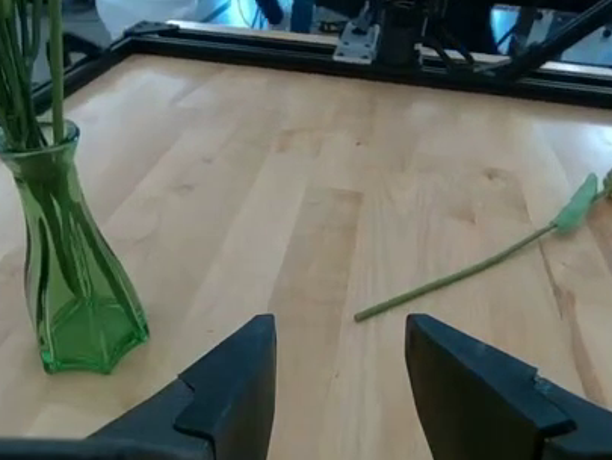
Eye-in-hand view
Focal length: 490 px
Q: How much does the wrist need to advance for the fingertips to be even with the green vase near column 88, row 320?
A: 13.4 centimeters ahead.
Q: What lateral offset separates the green vase near column 88, row 320 from the gripper's fingertips?
A: Looks like 12.0 centimeters to the left.
